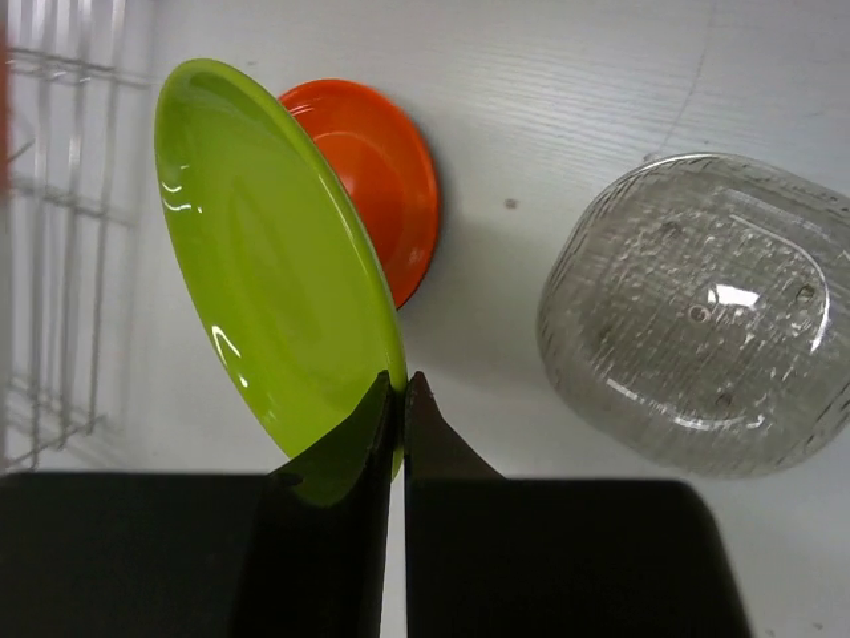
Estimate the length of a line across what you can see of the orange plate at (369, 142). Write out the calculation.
Physical size: about 12.3 cm
Opposite edges: (328, 80), (430, 258)
Apparent size = sqrt((430 - 328)^2 + (258 - 80)^2) = 205 px
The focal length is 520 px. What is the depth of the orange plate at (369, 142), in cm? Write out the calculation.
Distance from the camera = focal length * physical size / apparent size = 520 * 12.3 / 205 = 31.2 cm
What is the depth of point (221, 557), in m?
0.030
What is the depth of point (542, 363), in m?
0.299
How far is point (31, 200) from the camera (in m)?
0.476
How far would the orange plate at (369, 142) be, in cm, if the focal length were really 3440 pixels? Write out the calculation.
Distance from the camera = focal length * physical size / apparent size = 3440 * 12.3 / 205 = 206.4 cm
